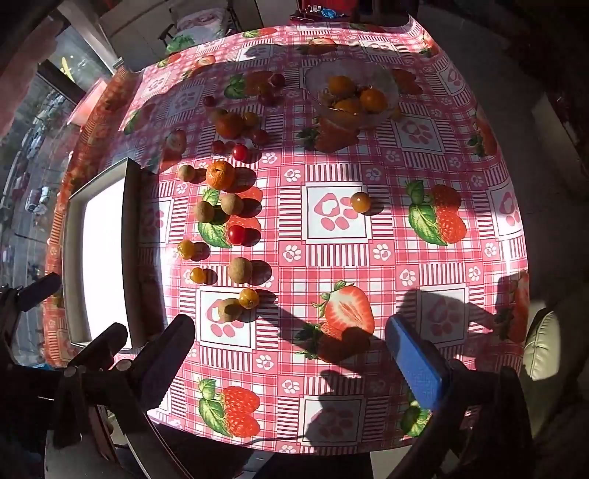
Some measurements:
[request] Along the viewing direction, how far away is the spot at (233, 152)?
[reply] 26.5 cm.
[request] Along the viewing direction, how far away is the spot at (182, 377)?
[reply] 24.3 cm.
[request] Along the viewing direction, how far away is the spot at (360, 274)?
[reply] 23.2 cm.
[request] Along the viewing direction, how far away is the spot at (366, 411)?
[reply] 20.3 cm.
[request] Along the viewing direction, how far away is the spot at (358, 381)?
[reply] 21.2 cm.
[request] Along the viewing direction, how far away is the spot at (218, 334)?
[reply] 24.5 cm.
